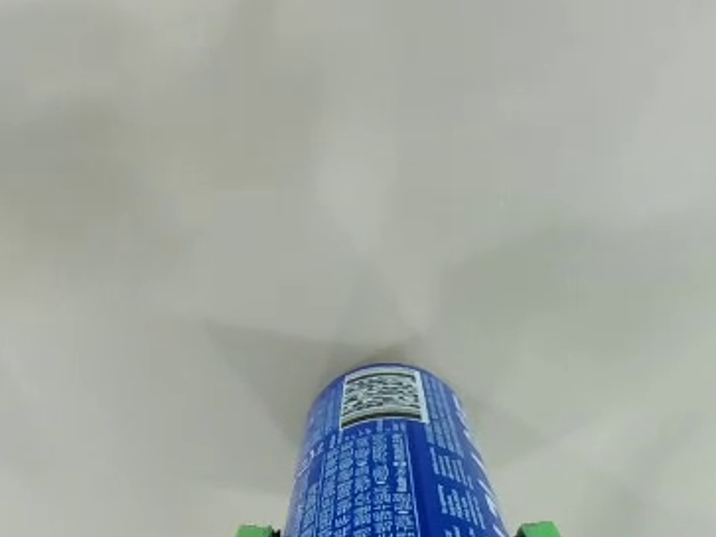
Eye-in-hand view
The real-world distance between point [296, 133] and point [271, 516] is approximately 12 cm.
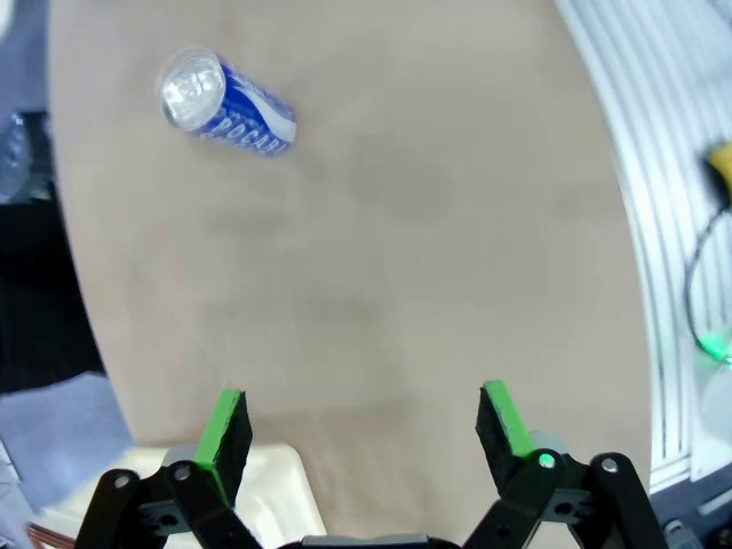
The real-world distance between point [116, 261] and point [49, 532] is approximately 31 cm.
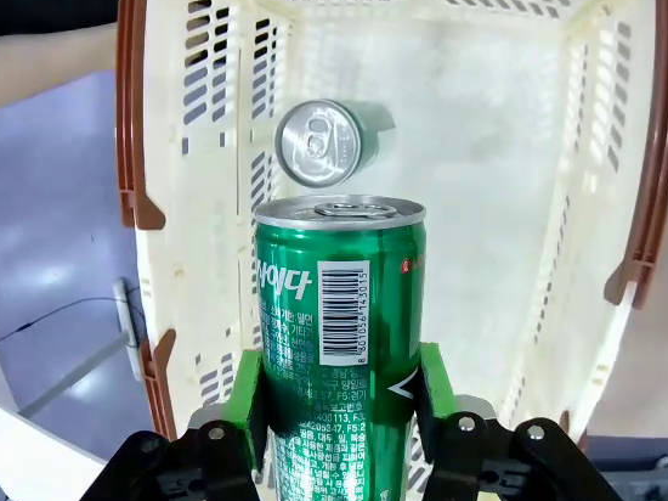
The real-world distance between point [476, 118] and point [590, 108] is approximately 11 cm.
